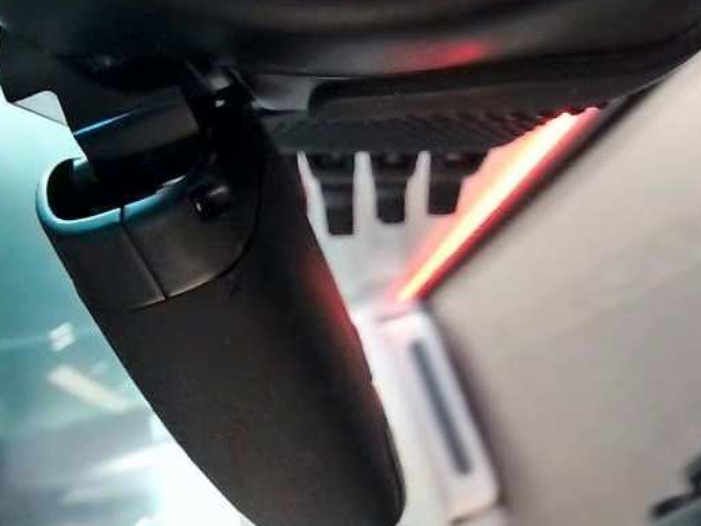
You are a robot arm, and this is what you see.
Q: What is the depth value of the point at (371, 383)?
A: ~0.086 m
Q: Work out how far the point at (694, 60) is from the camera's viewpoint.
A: ~0.672 m
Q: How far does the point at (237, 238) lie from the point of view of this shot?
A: ~0.062 m
